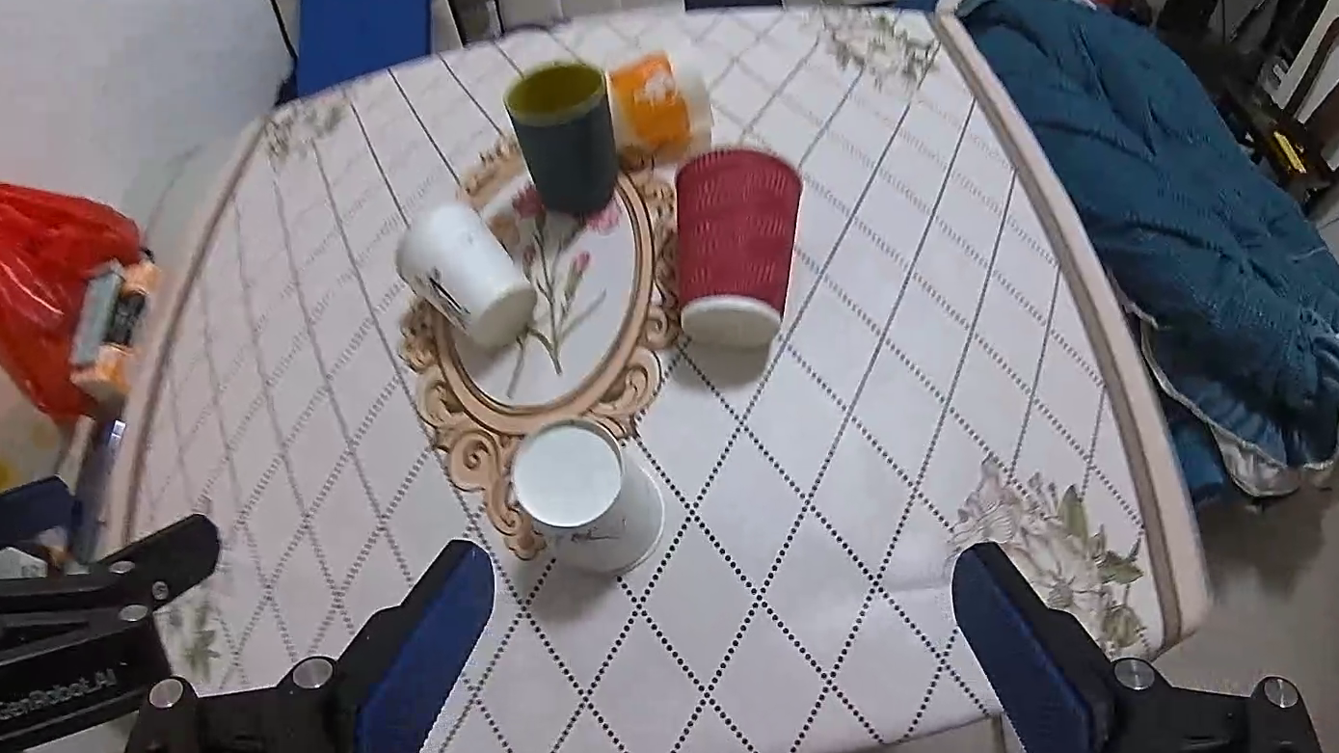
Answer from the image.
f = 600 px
Q1. For this image, determine the depth of the white cup at <448, 255>.
A1. 0.348 m

Q2. Test: the red cup at <737, 198> width greater than 0.05 m?
A2. yes

Q3. What is the length of the red cup at <737, 198> at its widest or tallest, whichever is longer?
A3. 0.124 m

